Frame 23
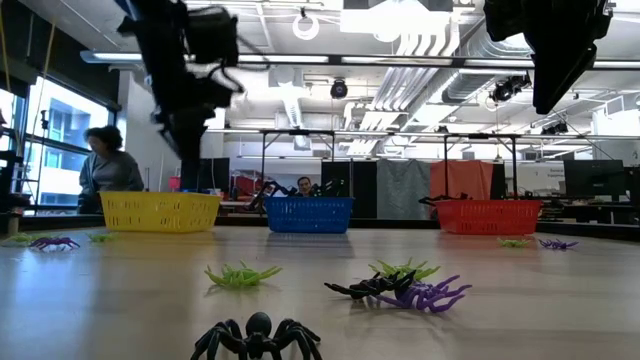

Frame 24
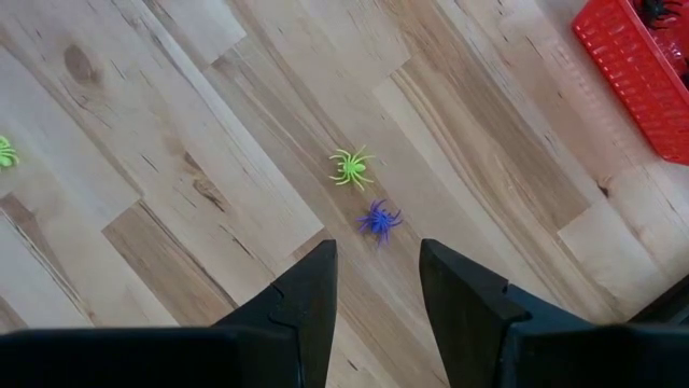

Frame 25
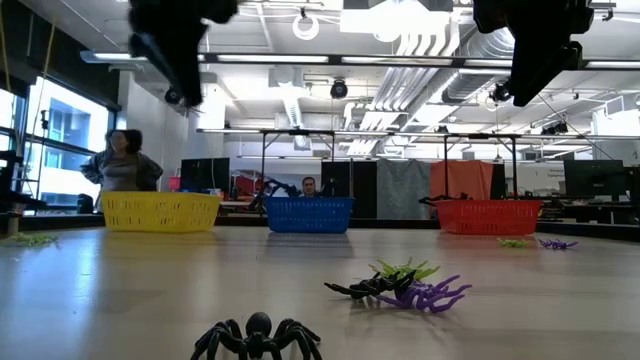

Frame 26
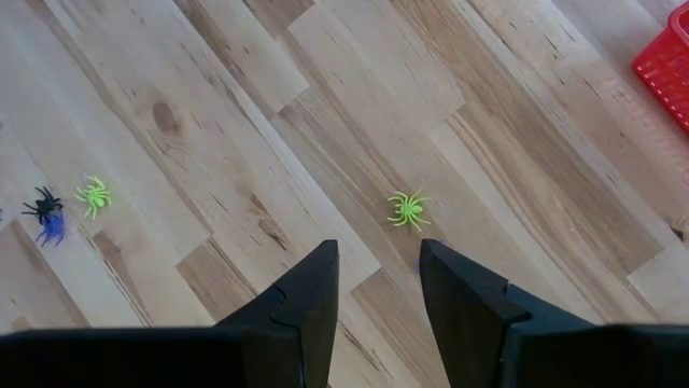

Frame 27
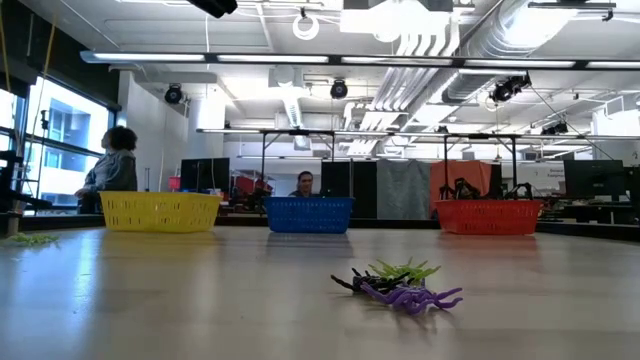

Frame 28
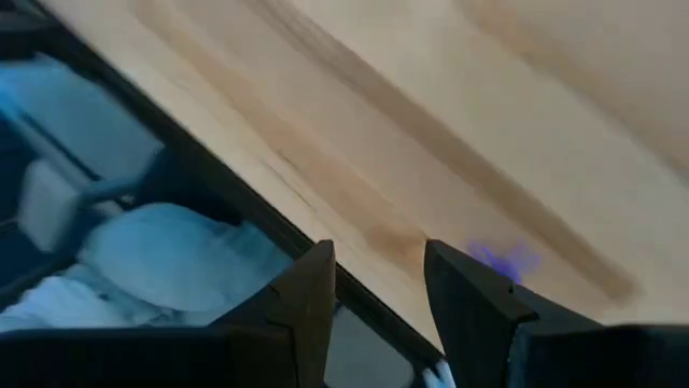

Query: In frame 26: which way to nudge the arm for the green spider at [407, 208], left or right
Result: right
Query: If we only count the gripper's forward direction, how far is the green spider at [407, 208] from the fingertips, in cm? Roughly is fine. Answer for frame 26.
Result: approximately 15 cm
